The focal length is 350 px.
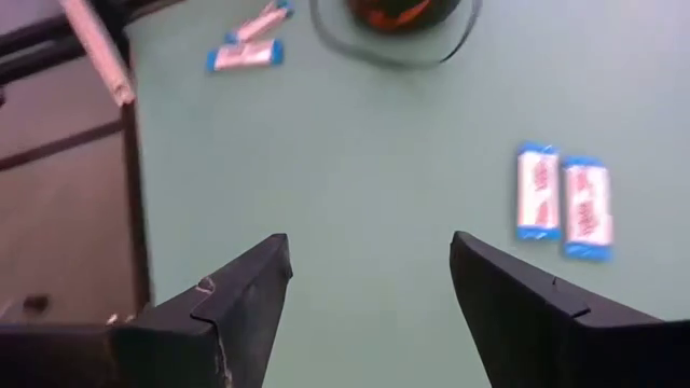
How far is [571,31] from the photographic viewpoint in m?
0.38

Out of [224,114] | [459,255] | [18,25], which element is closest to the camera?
[459,255]

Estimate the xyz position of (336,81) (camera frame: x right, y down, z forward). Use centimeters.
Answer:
(-0.8, -12.8, 40.3)

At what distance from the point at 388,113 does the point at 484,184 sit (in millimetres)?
123

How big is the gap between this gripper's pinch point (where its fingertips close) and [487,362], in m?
0.04

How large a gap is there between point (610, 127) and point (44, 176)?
1.83 metres

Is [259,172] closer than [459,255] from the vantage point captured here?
No

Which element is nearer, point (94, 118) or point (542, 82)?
point (542, 82)

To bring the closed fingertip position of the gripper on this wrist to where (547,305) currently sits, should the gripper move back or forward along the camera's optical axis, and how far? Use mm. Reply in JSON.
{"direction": "back", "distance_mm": 43}

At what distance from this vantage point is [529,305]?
70mm

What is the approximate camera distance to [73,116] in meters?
1.47

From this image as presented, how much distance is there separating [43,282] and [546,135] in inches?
62.66

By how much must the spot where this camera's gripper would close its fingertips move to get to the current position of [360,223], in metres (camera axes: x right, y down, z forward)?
(0.005, 0.010, 0.229)

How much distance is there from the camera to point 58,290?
4.001ft

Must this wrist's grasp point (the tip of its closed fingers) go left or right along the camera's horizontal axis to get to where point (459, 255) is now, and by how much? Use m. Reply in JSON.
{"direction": "right", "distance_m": 0.022}

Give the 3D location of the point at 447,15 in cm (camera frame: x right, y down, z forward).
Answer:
(11.8, -20.1, 39.7)

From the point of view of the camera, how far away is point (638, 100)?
13.53 inches

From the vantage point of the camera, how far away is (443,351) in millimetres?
288

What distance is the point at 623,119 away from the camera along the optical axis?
1.111 feet

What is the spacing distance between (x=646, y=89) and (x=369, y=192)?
29.4 centimetres

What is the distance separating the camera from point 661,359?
46 millimetres

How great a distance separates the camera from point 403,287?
31.1cm

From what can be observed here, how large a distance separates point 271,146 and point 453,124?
0.19 metres

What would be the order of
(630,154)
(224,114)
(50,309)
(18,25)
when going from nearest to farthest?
1. (630,154)
2. (224,114)
3. (18,25)
4. (50,309)

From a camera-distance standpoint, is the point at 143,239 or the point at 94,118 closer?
the point at 143,239

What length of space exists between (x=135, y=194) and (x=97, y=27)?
215 millimetres

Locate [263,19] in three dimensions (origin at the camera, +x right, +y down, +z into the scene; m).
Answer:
(-0.102, -0.221, 0.447)
